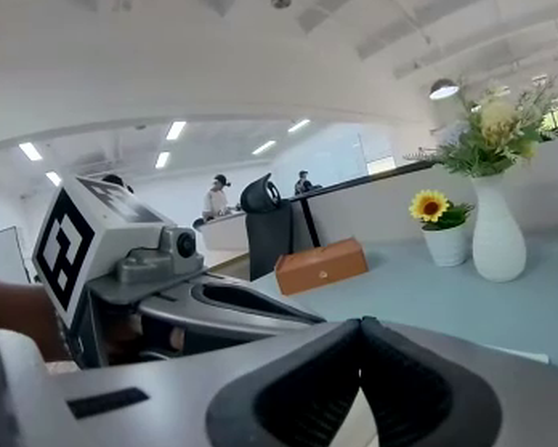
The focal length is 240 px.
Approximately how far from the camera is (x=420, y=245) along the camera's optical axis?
64.3cm

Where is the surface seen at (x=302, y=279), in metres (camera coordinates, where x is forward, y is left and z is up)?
(0.646, -0.058, -0.149)

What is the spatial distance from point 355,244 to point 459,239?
292mm

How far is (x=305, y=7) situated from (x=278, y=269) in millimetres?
3850

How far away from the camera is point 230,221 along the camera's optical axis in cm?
184.9

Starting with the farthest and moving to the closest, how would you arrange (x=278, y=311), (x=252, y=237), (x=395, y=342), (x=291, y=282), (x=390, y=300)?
1. (x=252, y=237)
2. (x=291, y=282)
3. (x=390, y=300)
4. (x=278, y=311)
5. (x=395, y=342)

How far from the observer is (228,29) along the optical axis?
2743mm

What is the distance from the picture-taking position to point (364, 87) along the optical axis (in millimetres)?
4049

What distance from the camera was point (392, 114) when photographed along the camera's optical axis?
4499 mm

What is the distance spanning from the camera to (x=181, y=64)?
2.512 meters

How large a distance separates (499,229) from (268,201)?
3.095 ft

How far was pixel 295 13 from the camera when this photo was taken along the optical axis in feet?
9.414

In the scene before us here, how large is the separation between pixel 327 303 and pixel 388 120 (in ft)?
16.689

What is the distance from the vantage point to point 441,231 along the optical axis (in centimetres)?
43.4

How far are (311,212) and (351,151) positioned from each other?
191.12 inches

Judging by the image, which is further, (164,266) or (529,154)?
(529,154)

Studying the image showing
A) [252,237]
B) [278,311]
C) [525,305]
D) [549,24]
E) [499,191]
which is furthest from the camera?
[549,24]

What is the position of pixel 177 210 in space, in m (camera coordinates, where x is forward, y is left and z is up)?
(5.487, 2.236, 0.254)

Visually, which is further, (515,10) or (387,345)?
(515,10)

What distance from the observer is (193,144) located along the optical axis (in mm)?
5361

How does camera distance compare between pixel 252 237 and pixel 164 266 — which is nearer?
pixel 164 266

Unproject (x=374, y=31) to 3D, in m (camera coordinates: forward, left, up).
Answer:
(3.278, -1.442, 3.423)

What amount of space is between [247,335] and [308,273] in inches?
21.08
